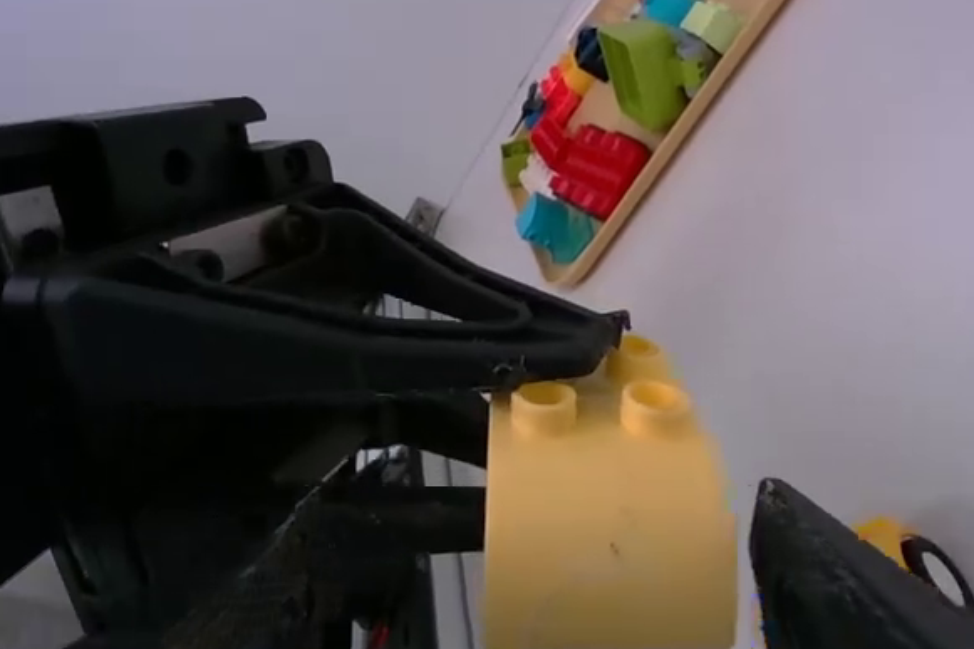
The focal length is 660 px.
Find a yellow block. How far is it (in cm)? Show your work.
Position in the image: (611, 547)
Opposite edges: (487, 493), (728, 493)
Span in pixels = 728 - 487 = 241 px
Physical span ~ 3.1 cm
Distance from the camera = focal length * physical span / span in pixels = 660 * 3.1 / 241 = 8.5 cm
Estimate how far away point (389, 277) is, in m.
0.137
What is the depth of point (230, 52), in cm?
71.3
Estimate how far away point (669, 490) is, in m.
0.084
